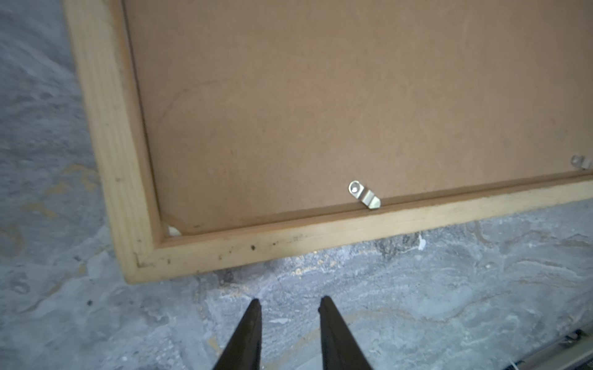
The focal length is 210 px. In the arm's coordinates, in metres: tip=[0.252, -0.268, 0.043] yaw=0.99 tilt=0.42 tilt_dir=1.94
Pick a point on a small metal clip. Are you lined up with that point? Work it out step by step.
Small metal clip: pixel (363, 194)
Where the gripper would land: (274, 273)
Gap right in the image ≈ 0.051 m
Gap up in the image ≈ 0.045 m
Image right, in the arm's axes = (cos(yaw), sin(yaw)) = (cos(0.99), sin(0.99)) = (0.549, 0.836)
Image up, in the arm's axes = (-sin(yaw), cos(yaw)) = (-0.836, 0.549)
Move = gap right * image right + gap up * image up = 0.051 * (0.549, 0.836) + 0.045 * (-0.836, 0.549) = (-0.010, 0.067) m
Target = tip + move = (0.252, -0.268) + (-0.010, 0.067) = (0.242, -0.201) m
Distance to move = sqrt((-0.010)^2 + 0.067^2) = 0.068 m
Lined up (within 0.02 m)? 0.068 >= 0.02, so no
